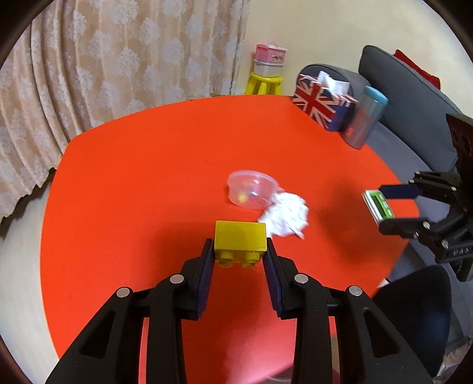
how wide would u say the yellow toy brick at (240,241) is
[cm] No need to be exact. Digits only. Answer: 3
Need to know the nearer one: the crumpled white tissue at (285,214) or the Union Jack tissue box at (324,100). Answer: crumpled white tissue
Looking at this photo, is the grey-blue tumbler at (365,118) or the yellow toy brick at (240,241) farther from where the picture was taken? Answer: grey-blue tumbler
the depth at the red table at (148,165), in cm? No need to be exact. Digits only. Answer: 26
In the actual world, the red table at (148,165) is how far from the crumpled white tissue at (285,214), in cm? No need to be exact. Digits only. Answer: 21
